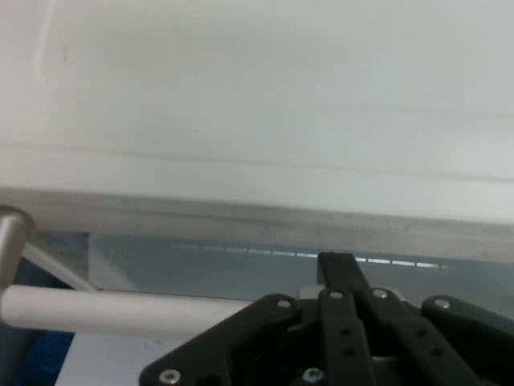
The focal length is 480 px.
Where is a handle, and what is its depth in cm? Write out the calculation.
Location: (121, 310)
Endpoints: (123, 333), (125, 292)
Size in the image = √((125 - 123)² + (333 - 292)²) = 41 px
True size ≈ 1.8 cm
Distance from the camera = focal length · true size / size in the image = 480 · 1.8 / 41 = 21.1 cm
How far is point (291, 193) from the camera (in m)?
0.227
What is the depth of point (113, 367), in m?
0.498
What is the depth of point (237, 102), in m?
0.245
